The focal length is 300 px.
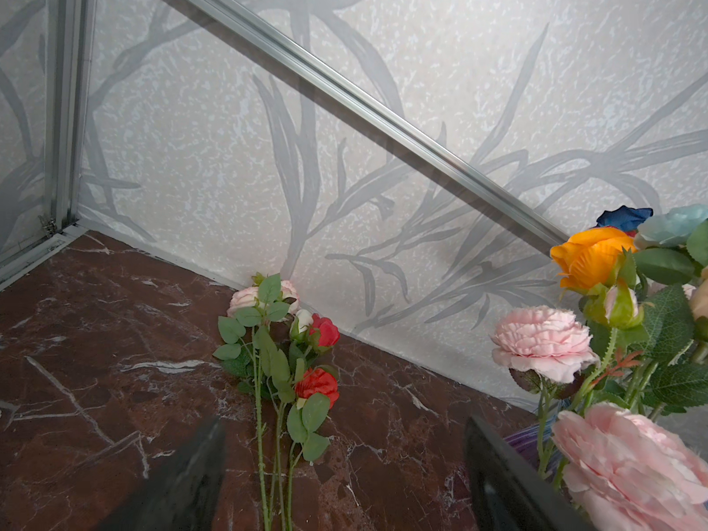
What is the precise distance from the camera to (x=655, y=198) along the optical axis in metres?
0.57

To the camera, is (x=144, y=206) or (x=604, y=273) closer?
(x=604, y=273)

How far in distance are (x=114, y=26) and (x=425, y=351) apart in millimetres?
791

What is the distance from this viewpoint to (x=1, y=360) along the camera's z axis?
0.31m

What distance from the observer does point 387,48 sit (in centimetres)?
43.1

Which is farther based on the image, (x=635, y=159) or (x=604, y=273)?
(x=635, y=159)

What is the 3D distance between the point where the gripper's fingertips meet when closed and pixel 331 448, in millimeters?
412

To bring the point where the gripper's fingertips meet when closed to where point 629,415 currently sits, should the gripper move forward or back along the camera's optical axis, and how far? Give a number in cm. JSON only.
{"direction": "forward", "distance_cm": 10.0}

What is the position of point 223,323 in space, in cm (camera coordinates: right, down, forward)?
(-21.7, 9.0, 48.4)

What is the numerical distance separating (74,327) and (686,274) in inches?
26.14

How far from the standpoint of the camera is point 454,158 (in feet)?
1.55

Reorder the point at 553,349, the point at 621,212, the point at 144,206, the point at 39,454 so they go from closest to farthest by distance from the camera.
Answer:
the point at 553,349, the point at 39,454, the point at 621,212, the point at 144,206

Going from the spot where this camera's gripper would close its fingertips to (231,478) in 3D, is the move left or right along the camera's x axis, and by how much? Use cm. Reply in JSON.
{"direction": "left", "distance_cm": 14.4}

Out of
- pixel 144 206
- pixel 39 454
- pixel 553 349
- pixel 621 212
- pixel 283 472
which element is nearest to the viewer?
pixel 553 349

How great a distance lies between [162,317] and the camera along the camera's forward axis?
0.46 m

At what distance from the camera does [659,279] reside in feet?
0.91

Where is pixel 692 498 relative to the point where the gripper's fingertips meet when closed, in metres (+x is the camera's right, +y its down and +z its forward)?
(0.179, 0.062, 0.066)

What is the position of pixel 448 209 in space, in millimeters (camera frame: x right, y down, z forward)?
(174, -98, 562)

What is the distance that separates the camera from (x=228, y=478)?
35.1 centimetres

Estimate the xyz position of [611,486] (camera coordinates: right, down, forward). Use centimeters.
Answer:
(14.4, 11.6, 17.2)

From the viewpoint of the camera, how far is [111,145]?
47.2 centimetres

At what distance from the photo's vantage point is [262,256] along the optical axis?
1.942ft

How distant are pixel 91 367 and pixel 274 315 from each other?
24.6 cm

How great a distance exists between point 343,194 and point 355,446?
394 mm

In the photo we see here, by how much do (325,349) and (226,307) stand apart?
194 millimetres

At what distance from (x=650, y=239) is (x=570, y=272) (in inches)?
2.54

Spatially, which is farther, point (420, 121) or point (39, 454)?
point (420, 121)
